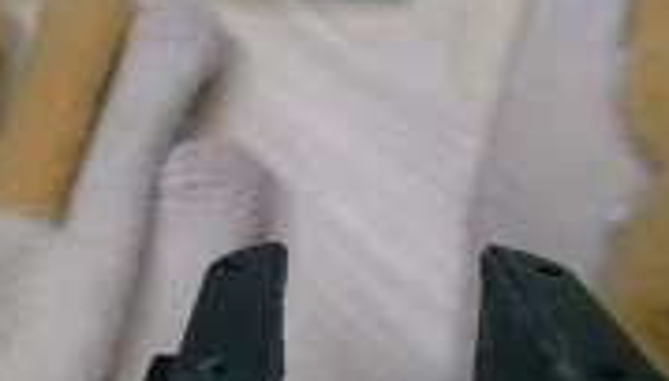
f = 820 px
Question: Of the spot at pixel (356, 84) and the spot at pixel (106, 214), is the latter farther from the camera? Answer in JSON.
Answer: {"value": false}

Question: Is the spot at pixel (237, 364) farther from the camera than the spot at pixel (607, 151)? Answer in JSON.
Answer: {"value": false}

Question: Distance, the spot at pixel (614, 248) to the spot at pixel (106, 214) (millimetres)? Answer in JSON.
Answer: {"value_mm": 83}

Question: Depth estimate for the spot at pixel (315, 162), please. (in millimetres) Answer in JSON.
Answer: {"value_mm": 159}

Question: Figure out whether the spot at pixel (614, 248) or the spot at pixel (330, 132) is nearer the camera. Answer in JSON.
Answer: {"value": "spot at pixel (614, 248)"}

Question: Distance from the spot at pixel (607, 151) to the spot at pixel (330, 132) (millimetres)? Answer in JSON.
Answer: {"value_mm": 52}

